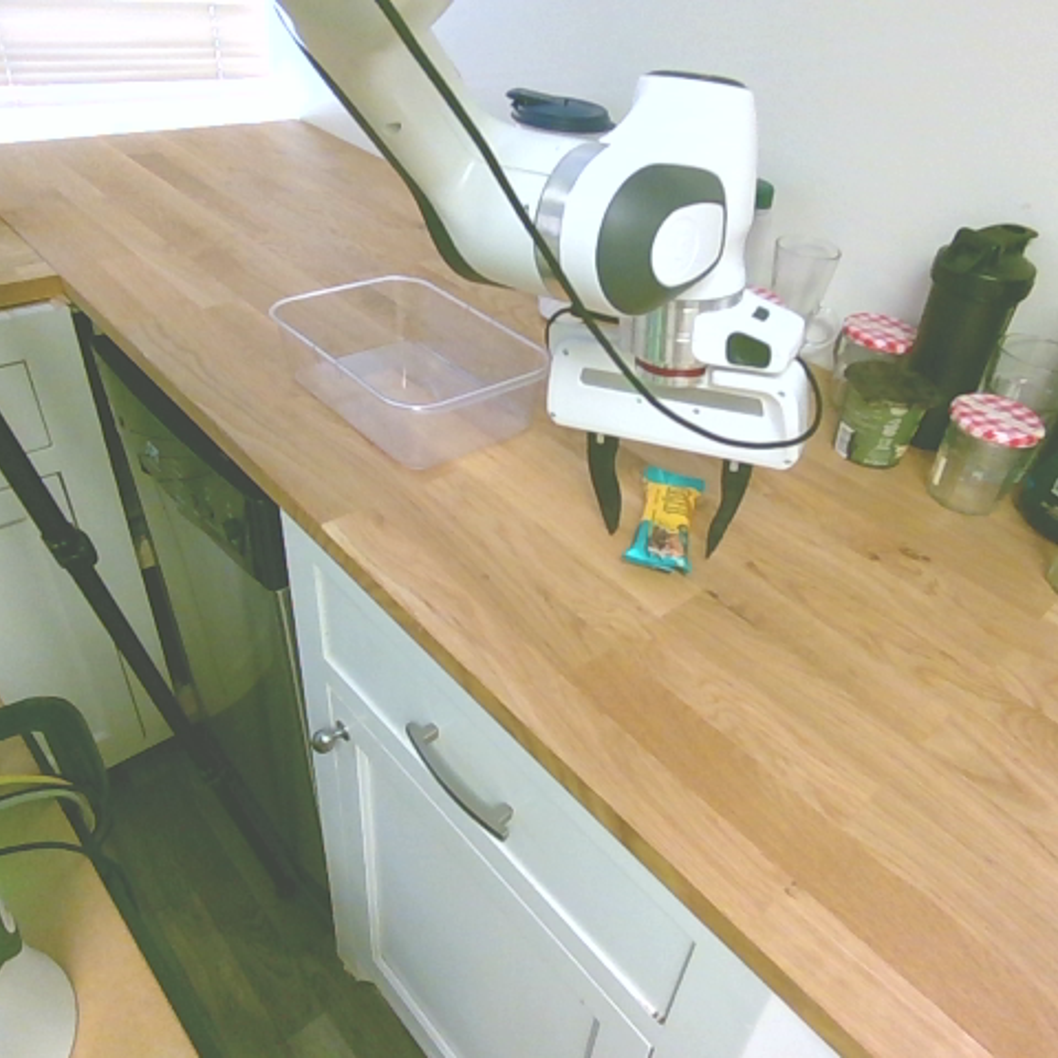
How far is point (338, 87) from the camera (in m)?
0.44
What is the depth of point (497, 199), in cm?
50.6
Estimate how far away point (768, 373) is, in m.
0.58
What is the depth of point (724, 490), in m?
0.66
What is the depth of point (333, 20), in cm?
34.0
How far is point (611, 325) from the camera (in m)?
0.64
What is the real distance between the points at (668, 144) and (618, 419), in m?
0.22
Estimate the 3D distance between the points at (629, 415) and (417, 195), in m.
0.22
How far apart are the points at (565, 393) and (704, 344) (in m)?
0.13
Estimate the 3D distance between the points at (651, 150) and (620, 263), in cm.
6.7
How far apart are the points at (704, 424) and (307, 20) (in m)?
0.37
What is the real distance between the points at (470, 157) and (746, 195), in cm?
17.3
